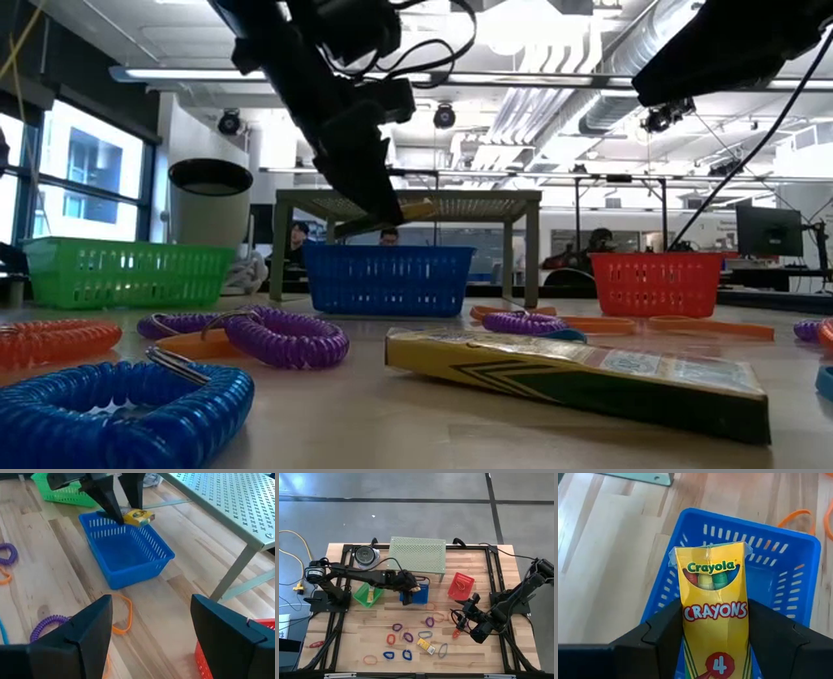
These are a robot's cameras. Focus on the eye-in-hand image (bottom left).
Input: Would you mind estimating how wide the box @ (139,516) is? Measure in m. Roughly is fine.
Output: 0.04 m
